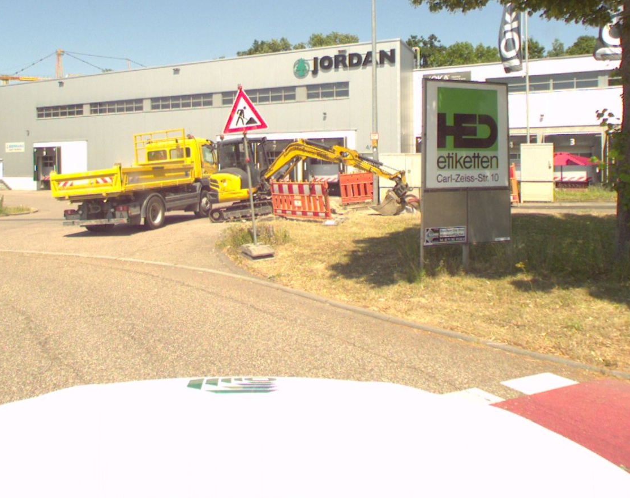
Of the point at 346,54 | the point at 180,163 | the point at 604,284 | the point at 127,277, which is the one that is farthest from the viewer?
the point at 346,54

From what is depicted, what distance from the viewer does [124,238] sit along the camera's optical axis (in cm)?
1390

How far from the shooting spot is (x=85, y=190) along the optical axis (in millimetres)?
14270

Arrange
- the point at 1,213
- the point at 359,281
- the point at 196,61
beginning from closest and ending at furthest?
1. the point at 359,281
2. the point at 1,213
3. the point at 196,61

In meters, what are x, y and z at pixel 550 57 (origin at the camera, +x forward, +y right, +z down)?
(40.75, 16.34, -13.52)

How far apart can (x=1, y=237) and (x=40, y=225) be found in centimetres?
347

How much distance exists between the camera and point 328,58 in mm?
40843

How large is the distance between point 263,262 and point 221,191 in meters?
7.65

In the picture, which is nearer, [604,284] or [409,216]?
[604,284]

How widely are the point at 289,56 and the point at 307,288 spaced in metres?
37.7

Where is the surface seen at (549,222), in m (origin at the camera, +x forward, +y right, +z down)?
(11.77, 4.48, -0.57)

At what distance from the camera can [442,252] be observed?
8.00 meters

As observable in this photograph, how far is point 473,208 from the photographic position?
7748 mm

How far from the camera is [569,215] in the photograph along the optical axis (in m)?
12.7

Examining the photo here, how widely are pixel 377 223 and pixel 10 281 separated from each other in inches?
317

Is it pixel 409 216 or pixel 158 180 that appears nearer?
pixel 409 216

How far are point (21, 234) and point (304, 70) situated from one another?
2944cm

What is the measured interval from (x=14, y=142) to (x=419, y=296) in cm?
5854

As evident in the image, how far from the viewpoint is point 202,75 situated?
44.7m

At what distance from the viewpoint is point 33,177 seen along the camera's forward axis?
53.0 meters

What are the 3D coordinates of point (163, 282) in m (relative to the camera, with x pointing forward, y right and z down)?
(7.97, -2.27, 0.51)

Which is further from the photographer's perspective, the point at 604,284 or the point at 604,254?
the point at 604,254

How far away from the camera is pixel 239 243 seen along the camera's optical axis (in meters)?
10.4
